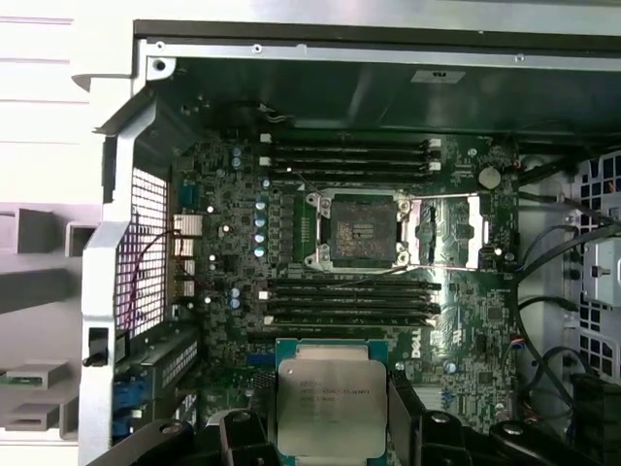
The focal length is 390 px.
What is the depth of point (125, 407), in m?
0.225
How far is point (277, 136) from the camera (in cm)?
34.5
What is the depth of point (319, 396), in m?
0.151
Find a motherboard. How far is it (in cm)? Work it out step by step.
Location: (340, 235)
Opposite edges: (183, 273), (511, 283)
Apparent size = √((511 − 183)² + (283 − 273)²) = 328 px
Real size ≈ 29.2 cm
Distance from the camera = focal length × real size ÷ apparent size = 390 × 29.2 ÷ 328 = 34.7 cm
